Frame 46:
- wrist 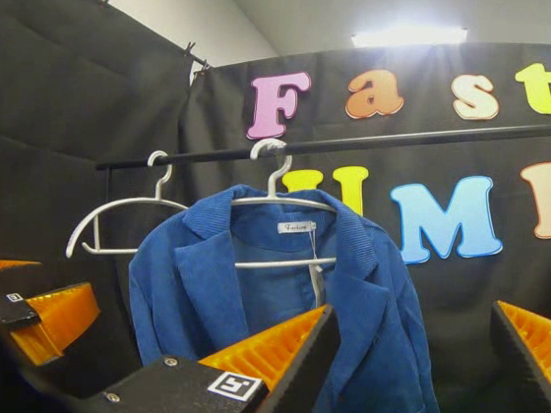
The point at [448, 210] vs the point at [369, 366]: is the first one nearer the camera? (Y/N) N
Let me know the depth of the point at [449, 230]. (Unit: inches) 36.4 in
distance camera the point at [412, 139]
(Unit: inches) 14.3 in
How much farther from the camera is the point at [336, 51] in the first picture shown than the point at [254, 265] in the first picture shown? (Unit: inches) 31.5 in
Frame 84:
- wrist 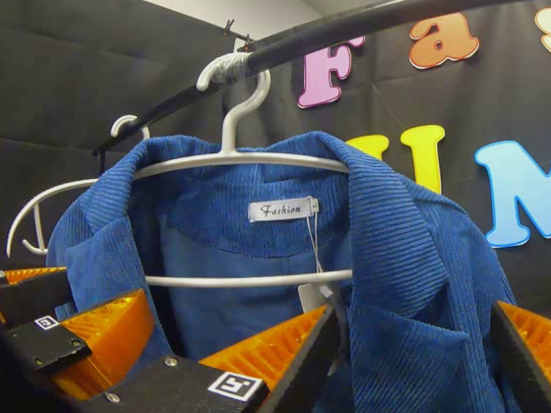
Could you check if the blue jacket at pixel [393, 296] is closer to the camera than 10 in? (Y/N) Y
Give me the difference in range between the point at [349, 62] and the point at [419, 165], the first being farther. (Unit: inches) 6.6 in
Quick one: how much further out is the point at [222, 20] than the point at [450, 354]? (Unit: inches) 70.1 in
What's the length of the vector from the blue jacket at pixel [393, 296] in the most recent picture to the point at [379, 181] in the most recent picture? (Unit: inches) 3.4 in
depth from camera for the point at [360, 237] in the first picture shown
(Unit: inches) 17.1 in
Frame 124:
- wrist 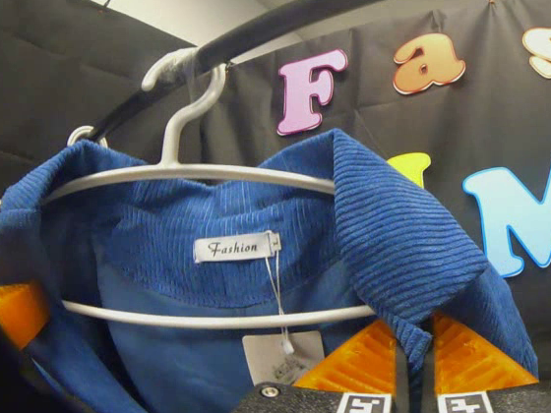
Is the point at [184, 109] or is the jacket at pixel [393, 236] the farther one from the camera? the point at [184, 109]
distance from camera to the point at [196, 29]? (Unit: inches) 75.4 in
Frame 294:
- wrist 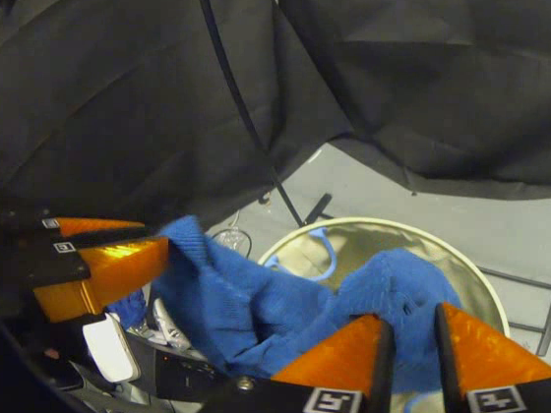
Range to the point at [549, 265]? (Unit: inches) 26.1 in
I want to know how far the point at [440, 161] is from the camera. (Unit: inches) 36.8 in
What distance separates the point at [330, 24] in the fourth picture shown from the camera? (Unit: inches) 27.9 in
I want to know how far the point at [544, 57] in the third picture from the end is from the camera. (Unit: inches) 20.9 in
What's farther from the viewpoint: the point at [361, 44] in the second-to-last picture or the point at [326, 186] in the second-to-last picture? the point at [361, 44] in the second-to-last picture
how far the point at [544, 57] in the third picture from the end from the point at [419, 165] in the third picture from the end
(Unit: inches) 20.8 in
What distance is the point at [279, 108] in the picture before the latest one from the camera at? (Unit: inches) 43.3 in
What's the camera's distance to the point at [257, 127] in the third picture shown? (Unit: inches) 44.7 in
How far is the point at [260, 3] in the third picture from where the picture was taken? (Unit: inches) 85.9 in
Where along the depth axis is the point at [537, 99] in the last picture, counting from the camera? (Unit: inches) 22.1 in
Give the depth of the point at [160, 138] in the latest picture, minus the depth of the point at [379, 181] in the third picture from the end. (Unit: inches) 24.6 in
